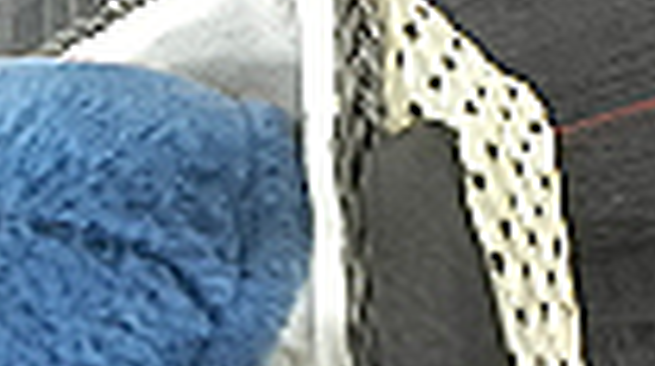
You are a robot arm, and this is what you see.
distance from camera to the surface at [569, 129] = 72.7 centimeters
depth reading for the surface at [532, 66] = 75.7 centimeters
distance from the surface at [639, 9] to the surface at [607, 274] = 32.5 centimeters
depth to the surface at [607, 274] = 69.1 centimeters
camera range to the surface at [639, 9] = 69.4 centimeters
